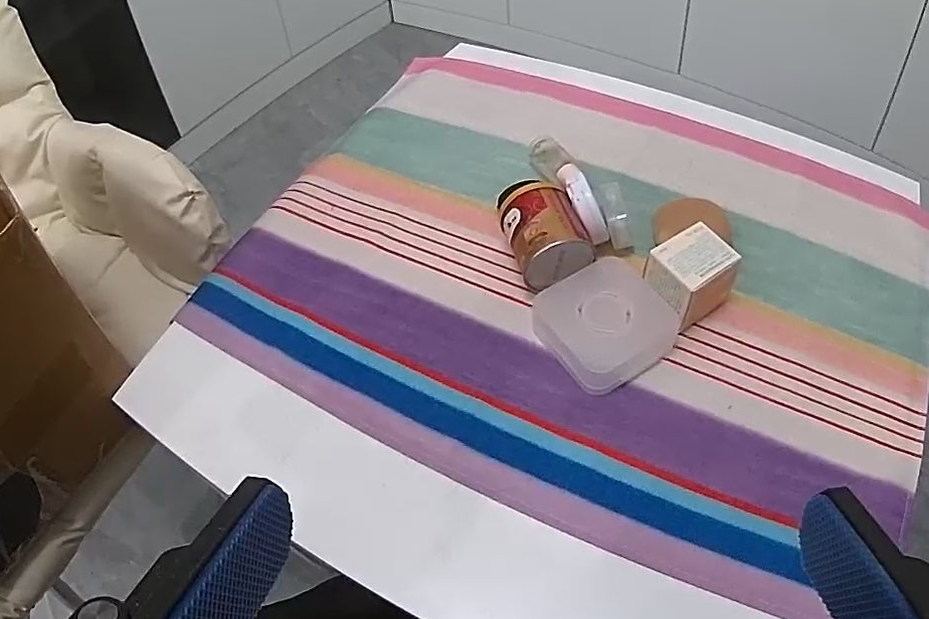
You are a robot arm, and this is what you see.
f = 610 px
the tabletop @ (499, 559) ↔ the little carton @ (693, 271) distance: 22.1 cm
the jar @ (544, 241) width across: 5.2 cm
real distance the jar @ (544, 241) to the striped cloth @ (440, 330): 9.8 cm
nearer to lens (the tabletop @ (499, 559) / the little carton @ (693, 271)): the tabletop
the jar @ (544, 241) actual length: 7.8 cm
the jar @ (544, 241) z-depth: 41.5 cm
